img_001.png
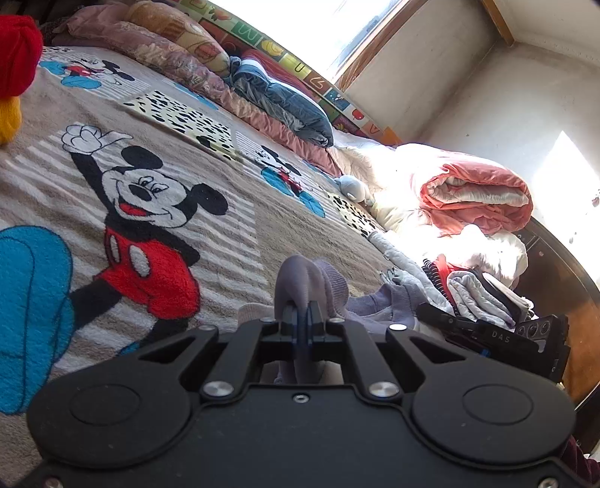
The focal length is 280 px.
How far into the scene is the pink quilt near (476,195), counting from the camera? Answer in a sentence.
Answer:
The camera is separated from the pink quilt near (476,195) by 0.918 meters.
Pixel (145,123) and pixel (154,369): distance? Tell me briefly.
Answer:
The distance of pixel (145,123) from pixel (154,369) is about 0.477 meters.
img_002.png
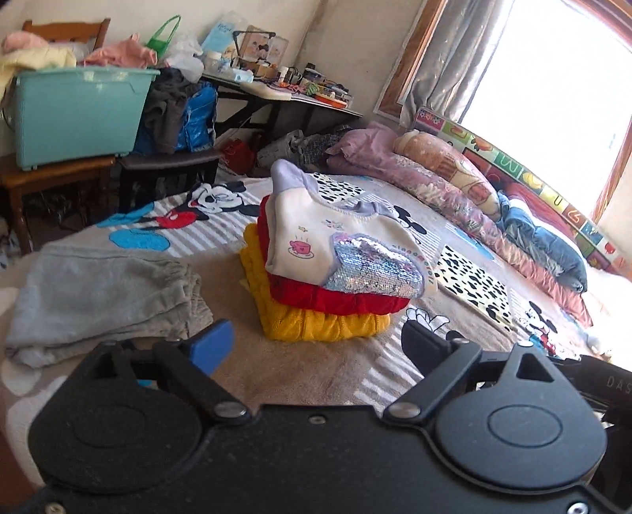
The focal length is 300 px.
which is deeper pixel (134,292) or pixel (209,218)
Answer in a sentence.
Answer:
Measured from the camera, the farther of pixel (134,292) and pixel (209,218) is pixel (209,218).
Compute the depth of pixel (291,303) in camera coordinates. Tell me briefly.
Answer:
The distance from the camera to pixel (291,303) is 0.326 meters.
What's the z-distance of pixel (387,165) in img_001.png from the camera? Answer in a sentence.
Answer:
The estimated depth of pixel (387,165) in img_001.png from the camera is 1.287 meters.
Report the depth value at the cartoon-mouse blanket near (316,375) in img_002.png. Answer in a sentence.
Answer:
The z-distance from the camera to the cartoon-mouse blanket near (316,375) in img_002.png is 0.329 meters.
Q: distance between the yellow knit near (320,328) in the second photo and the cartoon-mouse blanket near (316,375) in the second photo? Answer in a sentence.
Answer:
The Euclidean distance from the yellow knit near (320,328) in the second photo to the cartoon-mouse blanket near (316,375) in the second photo measures 0.061 meters.
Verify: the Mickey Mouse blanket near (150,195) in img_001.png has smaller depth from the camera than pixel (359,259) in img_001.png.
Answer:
yes
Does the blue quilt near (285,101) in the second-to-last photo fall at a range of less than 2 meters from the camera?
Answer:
yes
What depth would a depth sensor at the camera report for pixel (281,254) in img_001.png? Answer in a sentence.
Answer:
In camera coordinates, pixel (281,254) in img_001.png has a depth of 0.356 meters.
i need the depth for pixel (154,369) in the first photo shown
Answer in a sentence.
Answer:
Measured from the camera, pixel (154,369) in the first photo shown is 0.060 meters away.
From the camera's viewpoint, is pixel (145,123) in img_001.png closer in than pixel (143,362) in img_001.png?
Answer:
no
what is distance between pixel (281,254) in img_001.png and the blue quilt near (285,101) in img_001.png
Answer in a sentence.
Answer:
The distance of pixel (281,254) in img_001.png from the blue quilt near (285,101) in img_001.png is about 0.977 meters.
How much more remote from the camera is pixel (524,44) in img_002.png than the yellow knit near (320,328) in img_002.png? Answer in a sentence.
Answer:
Depth-wise, pixel (524,44) in img_002.png exceeds the yellow knit near (320,328) in img_002.png by 0.690 meters.
